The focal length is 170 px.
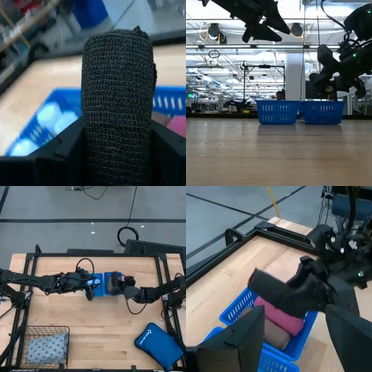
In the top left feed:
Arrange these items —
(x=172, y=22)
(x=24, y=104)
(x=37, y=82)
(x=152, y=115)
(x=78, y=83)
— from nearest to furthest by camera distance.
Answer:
(x=152, y=115)
(x=78, y=83)
(x=24, y=104)
(x=37, y=82)
(x=172, y=22)

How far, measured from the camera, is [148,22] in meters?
2.260

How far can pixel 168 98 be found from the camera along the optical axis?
0.576 ft

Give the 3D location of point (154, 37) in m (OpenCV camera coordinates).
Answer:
(0.119, -0.107, 0.323)

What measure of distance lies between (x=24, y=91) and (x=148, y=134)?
46.3cm

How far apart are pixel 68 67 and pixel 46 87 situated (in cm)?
7.9

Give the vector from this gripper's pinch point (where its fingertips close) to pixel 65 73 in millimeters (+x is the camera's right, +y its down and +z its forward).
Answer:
(-85, -71, 332)

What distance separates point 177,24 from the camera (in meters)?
1.889

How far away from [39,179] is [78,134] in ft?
0.134

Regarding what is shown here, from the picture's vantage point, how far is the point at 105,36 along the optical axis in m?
0.091

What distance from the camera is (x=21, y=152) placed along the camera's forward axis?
0.209 metres

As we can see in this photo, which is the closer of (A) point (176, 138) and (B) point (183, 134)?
(A) point (176, 138)

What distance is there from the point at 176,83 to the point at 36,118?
0.700 feet

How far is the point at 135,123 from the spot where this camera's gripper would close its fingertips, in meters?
0.030

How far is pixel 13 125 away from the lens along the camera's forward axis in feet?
1.266

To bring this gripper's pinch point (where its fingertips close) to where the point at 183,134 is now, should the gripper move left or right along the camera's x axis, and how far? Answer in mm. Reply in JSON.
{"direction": "right", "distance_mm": 59}

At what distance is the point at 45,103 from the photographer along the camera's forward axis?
0.868 ft

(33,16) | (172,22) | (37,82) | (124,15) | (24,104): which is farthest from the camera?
(124,15)

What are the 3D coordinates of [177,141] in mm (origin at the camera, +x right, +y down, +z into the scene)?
(35, 20, 69)

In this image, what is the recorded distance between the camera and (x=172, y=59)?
0.912ft

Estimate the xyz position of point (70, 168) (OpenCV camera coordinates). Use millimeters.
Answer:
(-8, 28, 62)

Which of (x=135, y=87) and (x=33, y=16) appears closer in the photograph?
(x=135, y=87)

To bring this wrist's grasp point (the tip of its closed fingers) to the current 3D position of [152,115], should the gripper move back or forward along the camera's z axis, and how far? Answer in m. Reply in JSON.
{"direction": "forward", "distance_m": 0.071}

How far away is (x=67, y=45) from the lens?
2914 mm

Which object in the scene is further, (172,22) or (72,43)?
(72,43)

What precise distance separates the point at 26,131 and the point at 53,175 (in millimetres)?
216

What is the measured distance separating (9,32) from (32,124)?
2.241 metres
